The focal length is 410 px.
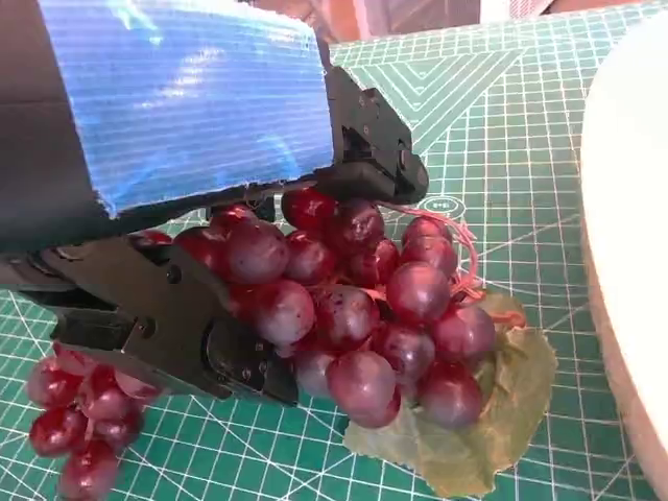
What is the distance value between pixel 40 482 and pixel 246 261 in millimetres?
128

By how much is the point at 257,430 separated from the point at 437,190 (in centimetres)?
13.0

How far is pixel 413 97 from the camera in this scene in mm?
250

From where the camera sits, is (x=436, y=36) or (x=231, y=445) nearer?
(x=231, y=445)

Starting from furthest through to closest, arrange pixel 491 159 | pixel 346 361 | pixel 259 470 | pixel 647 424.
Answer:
pixel 491 159 > pixel 259 470 > pixel 346 361 > pixel 647 424

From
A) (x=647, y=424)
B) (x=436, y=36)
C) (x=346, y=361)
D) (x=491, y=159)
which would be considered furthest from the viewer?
(x=436, y=36)

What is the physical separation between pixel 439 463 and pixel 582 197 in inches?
3.22

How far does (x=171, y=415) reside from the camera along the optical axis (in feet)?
0.50

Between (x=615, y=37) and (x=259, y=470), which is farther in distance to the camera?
(x=615, y=37)

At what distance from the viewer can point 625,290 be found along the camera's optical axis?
82mm

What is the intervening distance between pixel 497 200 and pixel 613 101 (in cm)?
6.5

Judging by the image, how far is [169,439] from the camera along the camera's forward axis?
0.15 metres

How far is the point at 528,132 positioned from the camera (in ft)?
0.67

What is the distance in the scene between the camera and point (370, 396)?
0.10 metres

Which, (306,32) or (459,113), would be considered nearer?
(306,32)

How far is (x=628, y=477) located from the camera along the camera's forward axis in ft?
0.36

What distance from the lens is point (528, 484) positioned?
0.11 meters

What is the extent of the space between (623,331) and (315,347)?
7.0 centimetres

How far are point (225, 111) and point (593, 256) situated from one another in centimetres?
8.0

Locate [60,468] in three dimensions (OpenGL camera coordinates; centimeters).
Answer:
(-10.1, -8.0, -15.1)

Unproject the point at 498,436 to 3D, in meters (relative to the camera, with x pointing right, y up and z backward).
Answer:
(0.048, -0.053, -0.117)

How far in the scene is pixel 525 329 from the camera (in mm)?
132

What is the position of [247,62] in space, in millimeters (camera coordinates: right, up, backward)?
(-14, 31, -65)
